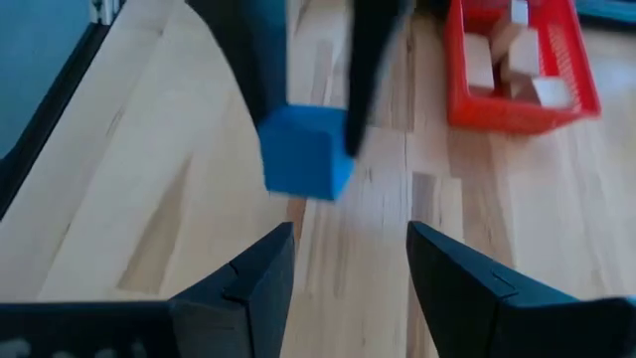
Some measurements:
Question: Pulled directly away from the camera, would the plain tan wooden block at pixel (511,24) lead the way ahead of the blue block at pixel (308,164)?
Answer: yes

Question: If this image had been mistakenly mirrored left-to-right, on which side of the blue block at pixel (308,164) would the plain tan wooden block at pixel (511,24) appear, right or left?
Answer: left

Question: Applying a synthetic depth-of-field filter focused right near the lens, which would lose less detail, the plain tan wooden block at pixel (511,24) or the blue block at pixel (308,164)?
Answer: the blue block

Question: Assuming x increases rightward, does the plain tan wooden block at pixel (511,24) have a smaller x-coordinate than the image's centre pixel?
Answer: no

